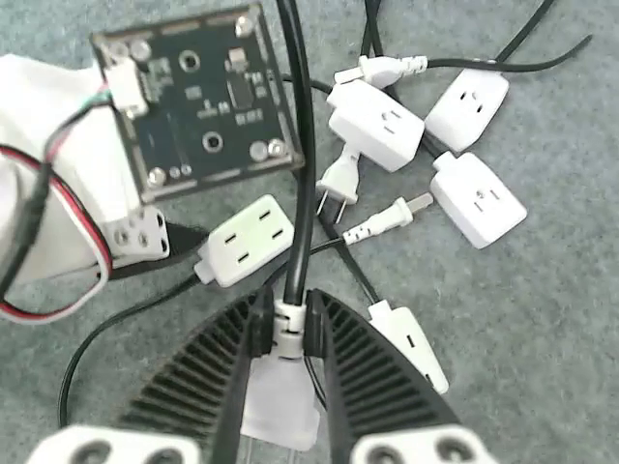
Q: How far is pixel (63, 92) from me, looking through this camera?
A: 5.1 inches
Q: What is the distance between pixel (101, 306) and pixel (436, 248), measured point to point?
A: 7.6 inches
Q: Is pixel (362, 303) nearer to the camera than pixel (216, 178), or the other way round?
A: pixel (216, 178)
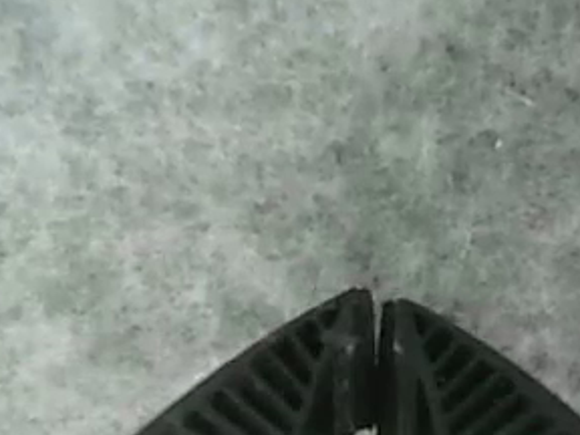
Q: How far is pixel (319, 401) from me, looking through this camera?
A: 4.2 inches
Q: What is the distance between pixel (377, 57) and pixel (361, 93), measured point to point?
A: 0.2 inches
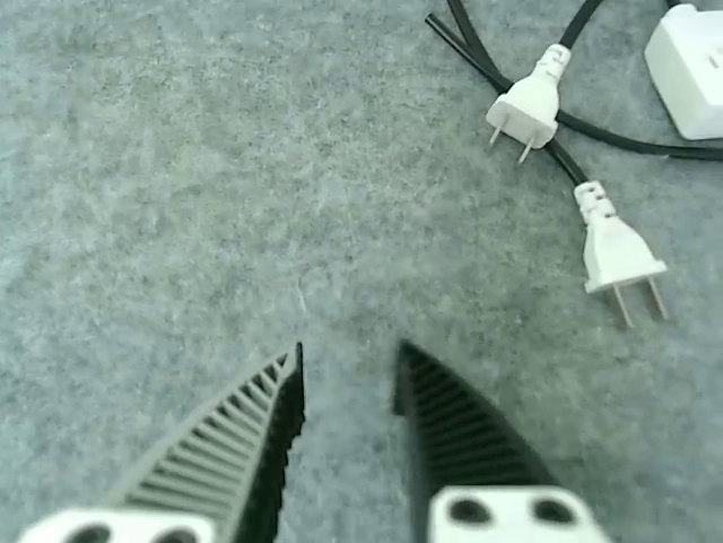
Q: How far is pixel (523, 206) from me, looking through this camera?
A: 7.5 inches
Q: What is the distance between pixel (694, 503) and pixel (481, 35), measured point to point?
A: 7.4 inches
